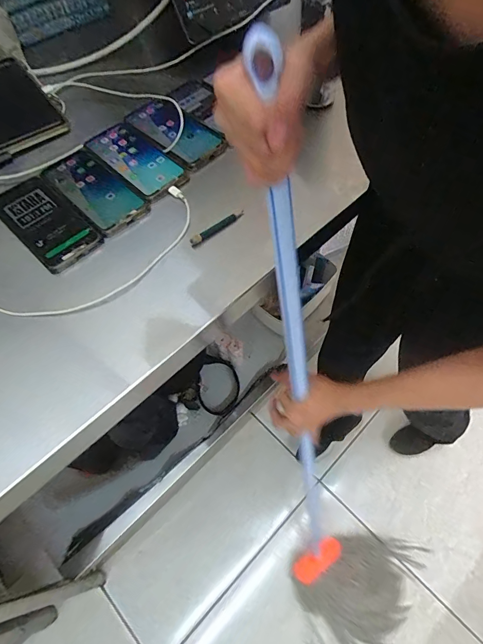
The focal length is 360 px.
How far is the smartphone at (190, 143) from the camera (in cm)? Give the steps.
Edges: (143, 104), (213, 159)
True size across the view: about 14.0 cm
Size in the image = sqrt((213 - 143)^2 + (159 - 104)^2) = 89 px
Distance = focal length * true size / size in the image = 360 * 14.0 / 89 = 56.6 cm
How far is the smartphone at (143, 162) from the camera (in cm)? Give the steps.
Edges: (103, 131), (169, 187)
True size across the view: about 13.1 cm
Size in the image = sqrt((169 - 103)^2 + (187 - 131)^2) = 87 px
Distance = focal length * true size / size in the image = 360 * 13.1 / 87 = 54.2 cm
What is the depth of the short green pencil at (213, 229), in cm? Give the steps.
Edges: (190, 244), (243, 212)
True size across the view: about 8.2 cm
Size in the image = sqrt((243 - 190)^2 + (244 - 212)^2) = 62 px
Distance = focal length * true size / size in the image = 360 * 8.2 / 62 = 47.6 cm
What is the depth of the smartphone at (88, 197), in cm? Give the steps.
Edges: (62, 160), (131, 224)
True size across the view: about 13.3 cm
Size in the image = sqrt((131 - 62)^2 + (224 - 160)^2) = 94 px
Distance = focal length * true size / size in the image = 360 * 13.3 / 94 = 50.9 cm
